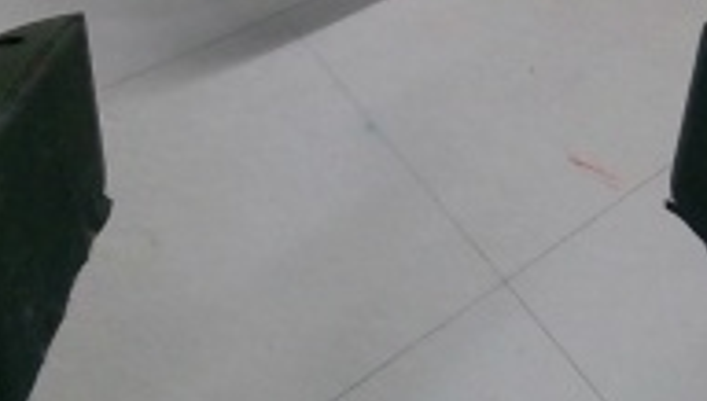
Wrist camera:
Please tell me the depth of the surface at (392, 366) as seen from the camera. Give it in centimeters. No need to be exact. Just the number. 17
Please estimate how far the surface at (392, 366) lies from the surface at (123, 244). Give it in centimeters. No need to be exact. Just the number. 6
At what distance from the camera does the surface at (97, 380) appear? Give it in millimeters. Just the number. 161
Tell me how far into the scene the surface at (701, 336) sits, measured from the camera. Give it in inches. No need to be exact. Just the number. 7
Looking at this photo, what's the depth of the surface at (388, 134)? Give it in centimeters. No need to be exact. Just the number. 20
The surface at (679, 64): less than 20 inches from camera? Yes
